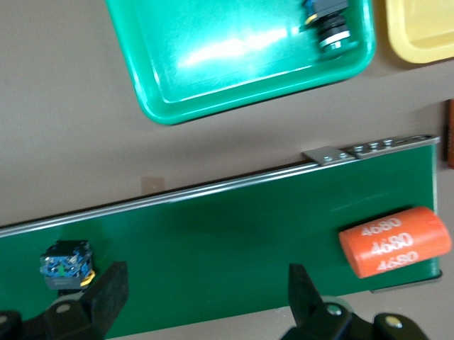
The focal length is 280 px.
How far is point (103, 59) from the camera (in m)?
0.303
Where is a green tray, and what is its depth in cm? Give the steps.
Position in the image: (202, 58)
Edge pixels: (126, 62), (368, 62)
Size in the image = 368 - 126 = 242 px
Actual size ≈ 24.9 cm
Depth = focal length * actual size / size in the image = 280 * 24.9 / 242 = 28.8 cm
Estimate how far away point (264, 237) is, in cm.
28.3
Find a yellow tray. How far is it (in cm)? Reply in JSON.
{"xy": [420, 24], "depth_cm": 29.2}
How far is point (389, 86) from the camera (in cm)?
30.9
